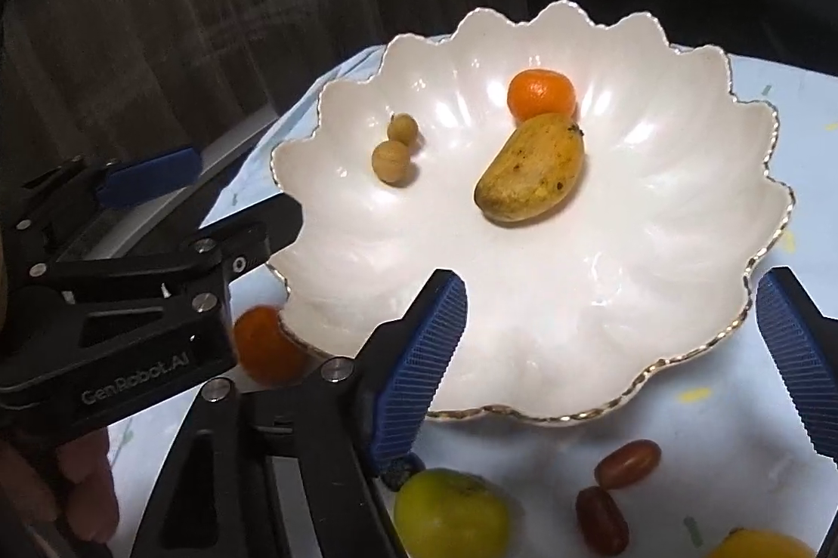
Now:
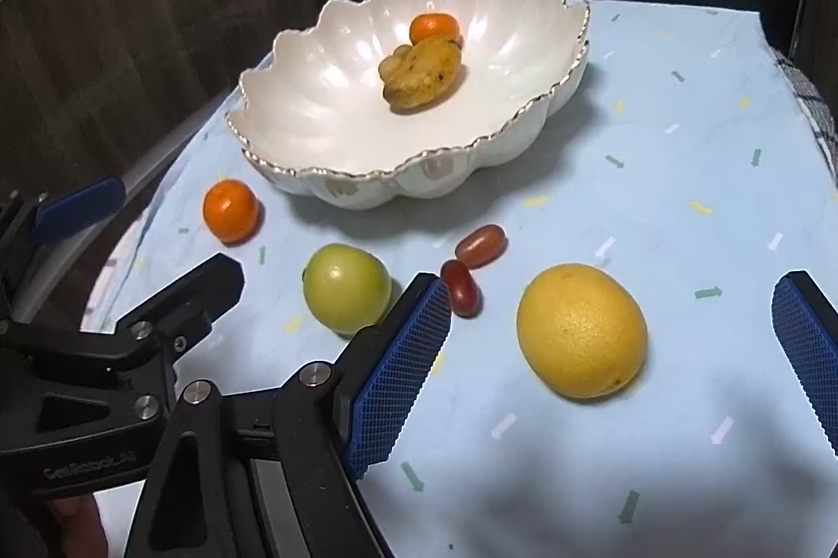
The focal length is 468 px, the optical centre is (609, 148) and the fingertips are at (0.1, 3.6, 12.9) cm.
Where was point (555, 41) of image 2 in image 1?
[711, 139]
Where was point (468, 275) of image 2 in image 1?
[610, 502]
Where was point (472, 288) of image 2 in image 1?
[617, 518]
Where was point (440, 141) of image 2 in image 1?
[560, 286]
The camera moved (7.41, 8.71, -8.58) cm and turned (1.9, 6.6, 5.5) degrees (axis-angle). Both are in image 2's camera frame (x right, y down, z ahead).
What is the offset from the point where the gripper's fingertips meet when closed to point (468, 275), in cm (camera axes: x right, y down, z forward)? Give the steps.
Same point in image 1: (610, 502)
Lens distortion: too large to triangulate
Estimated depth ≈ 22.8 cm
Right of the camera ≈ -7.3 cm
Down from the camera ≈ 6.6 cm
From the fingertips = (right, down, depth) - fingertips = (-7.3, 6.6, 22.8) - (0.1, 3.6, 12.9) = (-7.4, 3.0, 9.9) cm
Between the fingers? no
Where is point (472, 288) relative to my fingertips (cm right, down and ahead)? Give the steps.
Same point in image 1: (617, 518)
Lens distortion: too large to triangulate
Estimated depth ≈ 22.2 cm
Right of the camera ≈ -6.9 cm
Down from the camera ≈ 7.0 cm
From the fingertips = (right, down, depth) - fingertips = (-6.9, 7.0, 22.2) - (0.1, 3.6, 12.9) = (-7.0, 3.4, 9.3) cm
Between the fingers? no
